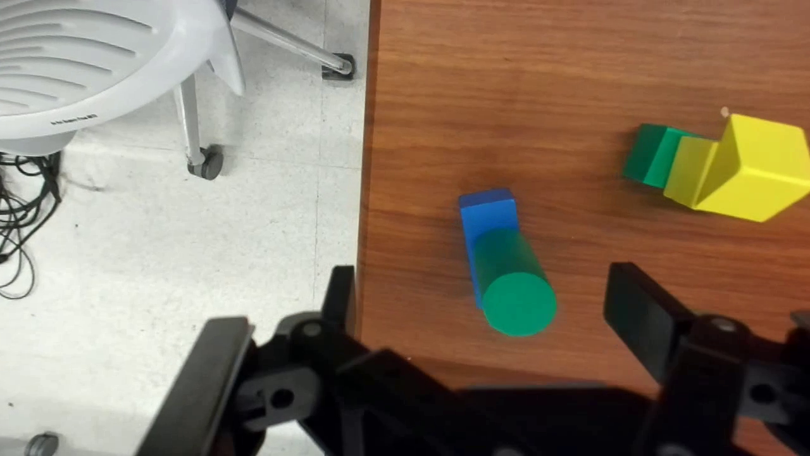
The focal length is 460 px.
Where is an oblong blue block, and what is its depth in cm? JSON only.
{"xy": [490, 215], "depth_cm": 23.8}
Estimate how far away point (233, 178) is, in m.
1.087
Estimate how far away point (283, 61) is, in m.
1.001
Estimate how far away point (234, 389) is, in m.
0.094
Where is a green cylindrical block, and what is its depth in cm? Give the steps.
Position in the image: (516, 285)
Endpoints: (481, 297), (541, 268)
Span in the image = √((541 - 481)² + (297 - 268)²) = 67 px
Real span ≈ 2.7 cm
Distance from the camera = focal length · real span / span in the image = 460 · 2.7 / 67 = 18.5 cm
